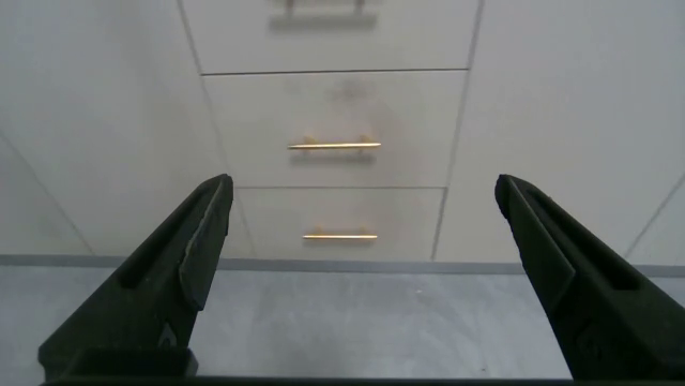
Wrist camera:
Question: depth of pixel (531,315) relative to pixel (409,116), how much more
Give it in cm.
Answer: About 16.3 cm.

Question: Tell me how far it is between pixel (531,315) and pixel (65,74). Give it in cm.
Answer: About 97.3 cm.

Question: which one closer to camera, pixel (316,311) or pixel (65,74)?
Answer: Pixel (65,74).

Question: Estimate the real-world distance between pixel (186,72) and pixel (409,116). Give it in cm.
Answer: About 36.0 cm.

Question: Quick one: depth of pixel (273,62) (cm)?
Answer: About 52.6 cm.

